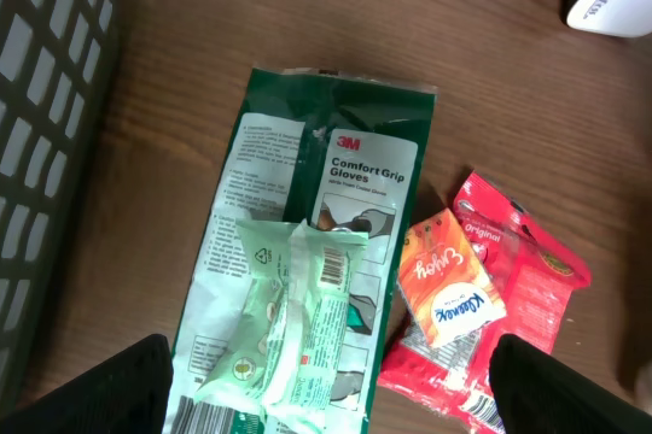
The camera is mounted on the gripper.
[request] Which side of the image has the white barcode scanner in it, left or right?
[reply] right
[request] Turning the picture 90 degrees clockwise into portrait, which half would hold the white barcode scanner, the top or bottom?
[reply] bottom
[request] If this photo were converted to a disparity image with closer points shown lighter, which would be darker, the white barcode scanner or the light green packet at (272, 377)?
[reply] the white barcode scanner
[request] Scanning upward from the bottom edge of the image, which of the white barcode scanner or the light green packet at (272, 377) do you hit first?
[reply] the light green packet
